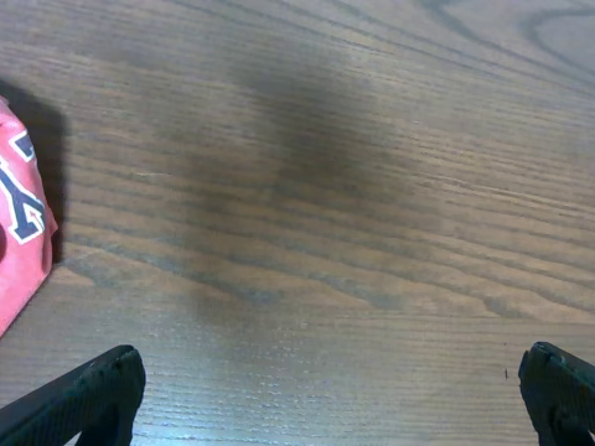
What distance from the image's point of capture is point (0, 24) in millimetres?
263

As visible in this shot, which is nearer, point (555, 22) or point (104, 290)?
point (104, 290)

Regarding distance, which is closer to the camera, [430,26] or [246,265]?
[246,265]

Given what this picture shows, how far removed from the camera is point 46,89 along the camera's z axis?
0.843 ft

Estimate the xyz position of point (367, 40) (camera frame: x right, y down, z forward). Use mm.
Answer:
(53, -139, 301)

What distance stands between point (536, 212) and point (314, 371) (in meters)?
0.20

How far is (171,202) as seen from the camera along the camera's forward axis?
25.0 centimetres

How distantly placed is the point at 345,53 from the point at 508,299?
0.21 metres

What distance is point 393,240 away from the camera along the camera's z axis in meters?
0.26

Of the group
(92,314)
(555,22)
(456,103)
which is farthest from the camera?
(555,22)

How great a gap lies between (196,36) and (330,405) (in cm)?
25.4

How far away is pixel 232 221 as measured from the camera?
253 millimetres

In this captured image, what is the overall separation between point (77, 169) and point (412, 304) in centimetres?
21.9

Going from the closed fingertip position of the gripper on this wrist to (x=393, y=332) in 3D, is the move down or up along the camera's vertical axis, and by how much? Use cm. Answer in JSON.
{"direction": "down", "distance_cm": 3.5}

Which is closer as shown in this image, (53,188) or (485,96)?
(53,188)

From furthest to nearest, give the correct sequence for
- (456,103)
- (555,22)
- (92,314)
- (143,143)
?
(555,22), (456,103), (143,143), (92,314)

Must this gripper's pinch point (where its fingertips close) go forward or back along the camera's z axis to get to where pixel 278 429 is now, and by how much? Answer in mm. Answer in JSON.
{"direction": "forward", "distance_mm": 132}

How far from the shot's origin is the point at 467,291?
26.2 cm

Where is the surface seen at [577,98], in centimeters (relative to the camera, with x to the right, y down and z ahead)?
(23.6, -10.6, 31.8)

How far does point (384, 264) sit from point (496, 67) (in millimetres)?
194

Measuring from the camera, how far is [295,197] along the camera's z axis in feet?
0.86

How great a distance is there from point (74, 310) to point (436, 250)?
22.0cm

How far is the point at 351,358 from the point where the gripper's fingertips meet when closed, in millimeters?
156

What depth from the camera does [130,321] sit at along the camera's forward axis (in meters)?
0.23

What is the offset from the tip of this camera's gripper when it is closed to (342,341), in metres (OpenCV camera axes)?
(0.020, 0.038, 0.148)

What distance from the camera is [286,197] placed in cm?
26.1

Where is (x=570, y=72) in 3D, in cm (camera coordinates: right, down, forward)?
(23.5, -13.0, 32.4)
